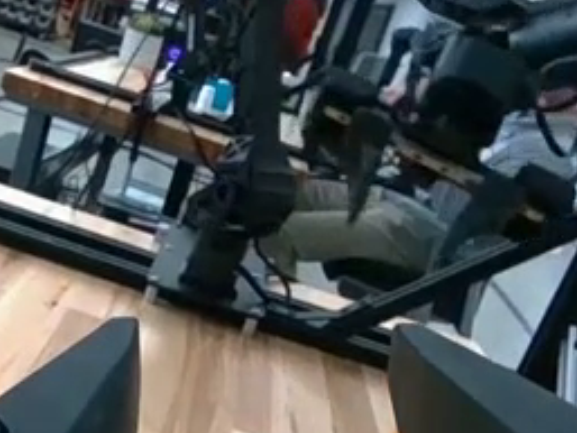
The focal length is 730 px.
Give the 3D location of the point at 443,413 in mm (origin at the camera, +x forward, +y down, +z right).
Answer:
(90, 24, 18)

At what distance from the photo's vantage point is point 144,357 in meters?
0.631

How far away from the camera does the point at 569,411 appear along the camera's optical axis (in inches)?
3.17

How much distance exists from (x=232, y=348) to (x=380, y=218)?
115.1cm

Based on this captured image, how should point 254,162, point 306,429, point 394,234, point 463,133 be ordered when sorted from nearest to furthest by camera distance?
point 463,133 → point 306,429 → point 254,162 → point 394,234

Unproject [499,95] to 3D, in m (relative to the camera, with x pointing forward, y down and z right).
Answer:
(0.505, -0.080, 0.139)

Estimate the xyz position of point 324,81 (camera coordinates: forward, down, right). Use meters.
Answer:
(0.522, -0.095, 0.024)

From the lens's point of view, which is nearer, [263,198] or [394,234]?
[263,198]

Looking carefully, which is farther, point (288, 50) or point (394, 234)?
point (394, 234)

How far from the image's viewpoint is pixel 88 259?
2.487 ft

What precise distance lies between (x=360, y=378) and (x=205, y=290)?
182mm

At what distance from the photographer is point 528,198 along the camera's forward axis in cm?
53.3

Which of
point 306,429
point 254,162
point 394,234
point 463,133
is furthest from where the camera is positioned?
point 394,234

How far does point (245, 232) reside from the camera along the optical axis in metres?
0.744

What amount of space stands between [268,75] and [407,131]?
0.238m

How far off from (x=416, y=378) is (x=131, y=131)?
1682 millimetres

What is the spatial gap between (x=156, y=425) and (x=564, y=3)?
1.379ft

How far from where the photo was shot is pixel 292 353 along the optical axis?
2.468 ft

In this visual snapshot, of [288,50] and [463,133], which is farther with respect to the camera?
[288,50]

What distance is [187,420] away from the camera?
0.563 metres

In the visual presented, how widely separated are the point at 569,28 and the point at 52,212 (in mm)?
597

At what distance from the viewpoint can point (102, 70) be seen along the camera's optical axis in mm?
2078

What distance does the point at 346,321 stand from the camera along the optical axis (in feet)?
2.565
